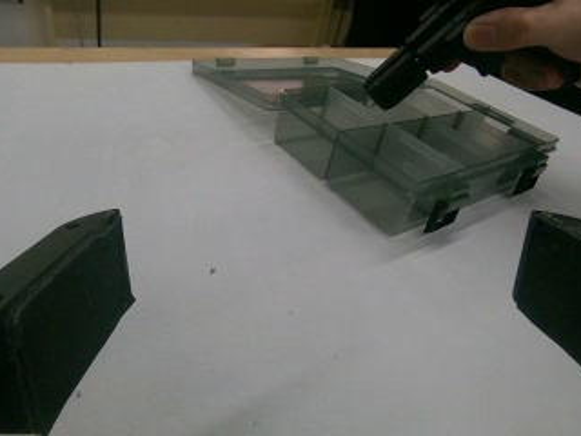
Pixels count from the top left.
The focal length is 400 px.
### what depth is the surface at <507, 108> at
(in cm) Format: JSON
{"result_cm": 51.9}

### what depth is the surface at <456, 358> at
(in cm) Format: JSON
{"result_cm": 18.5}

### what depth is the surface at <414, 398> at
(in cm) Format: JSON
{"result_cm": 16.4}

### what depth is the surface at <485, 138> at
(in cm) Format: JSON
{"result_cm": 32.2}

